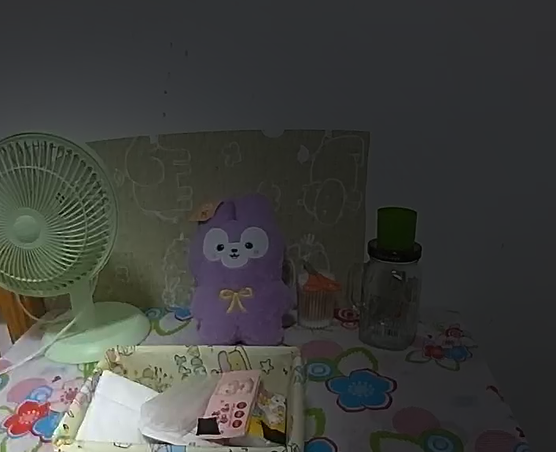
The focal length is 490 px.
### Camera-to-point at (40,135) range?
51.9 cm

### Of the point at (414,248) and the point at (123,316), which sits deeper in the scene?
the point at (123,316)

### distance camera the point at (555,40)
64.4 cm

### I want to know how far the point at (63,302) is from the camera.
80.9 cm

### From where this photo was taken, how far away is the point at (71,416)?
35.8 cm

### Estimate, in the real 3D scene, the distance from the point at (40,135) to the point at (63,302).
39.3 cm

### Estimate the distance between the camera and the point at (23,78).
71.0 cm

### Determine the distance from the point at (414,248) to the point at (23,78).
67.1 cm

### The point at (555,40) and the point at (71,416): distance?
81.8 cm

